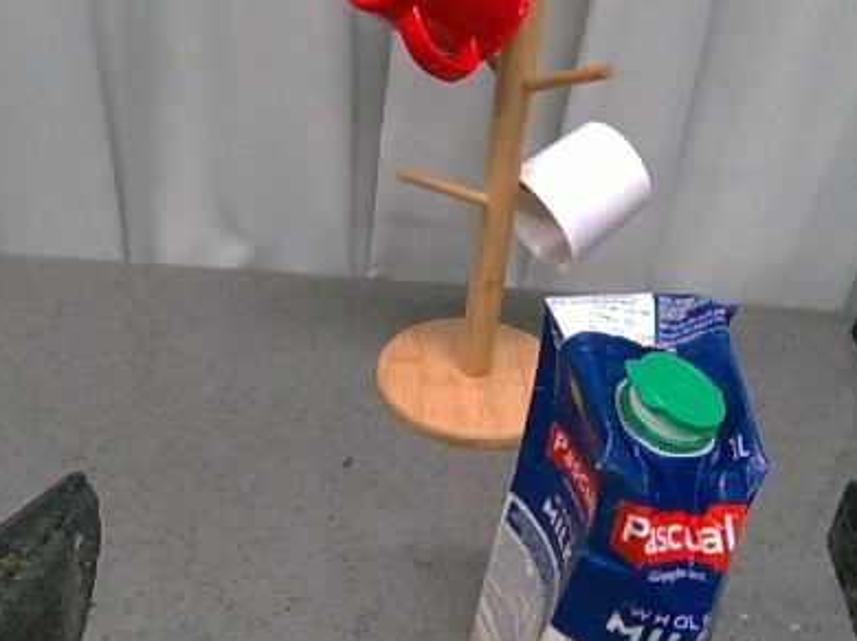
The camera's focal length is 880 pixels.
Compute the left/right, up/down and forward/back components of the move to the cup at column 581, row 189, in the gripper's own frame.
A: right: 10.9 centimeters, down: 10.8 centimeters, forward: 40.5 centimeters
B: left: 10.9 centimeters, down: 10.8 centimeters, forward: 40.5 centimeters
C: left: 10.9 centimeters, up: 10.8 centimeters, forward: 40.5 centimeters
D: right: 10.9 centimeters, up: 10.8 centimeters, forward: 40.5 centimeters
A
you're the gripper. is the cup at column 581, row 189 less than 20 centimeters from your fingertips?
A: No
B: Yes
A
